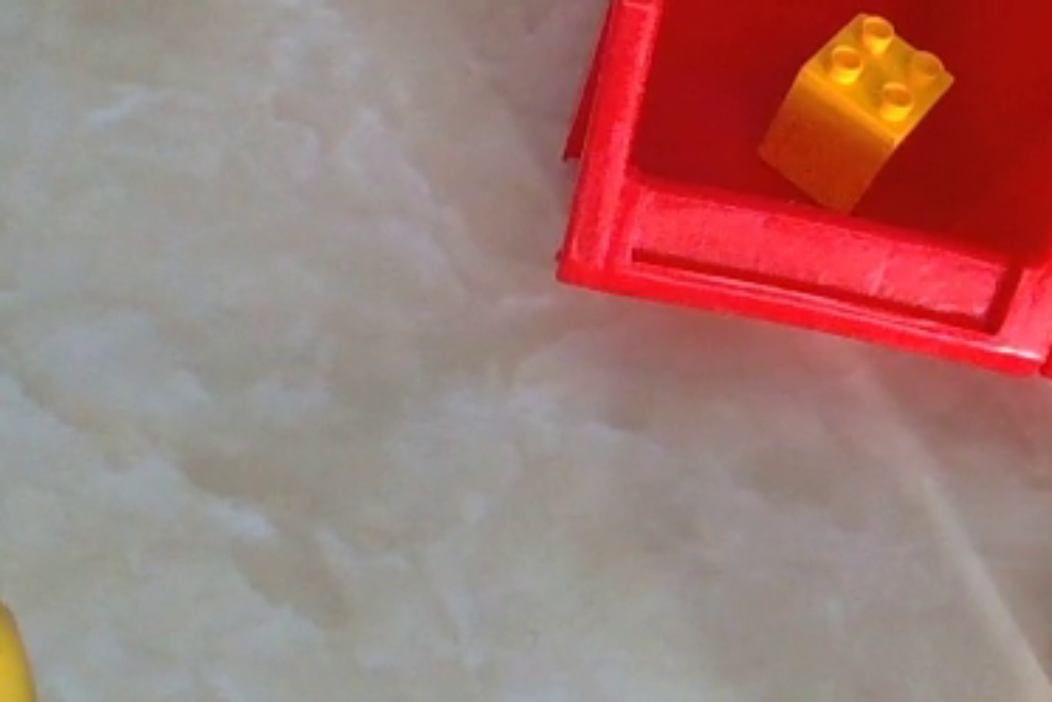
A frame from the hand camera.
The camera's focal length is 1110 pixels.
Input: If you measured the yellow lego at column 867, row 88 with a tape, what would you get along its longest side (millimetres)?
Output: 47 millimetres
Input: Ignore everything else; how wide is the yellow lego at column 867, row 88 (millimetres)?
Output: 30 millimetres
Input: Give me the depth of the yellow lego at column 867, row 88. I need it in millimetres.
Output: 286 millimetres
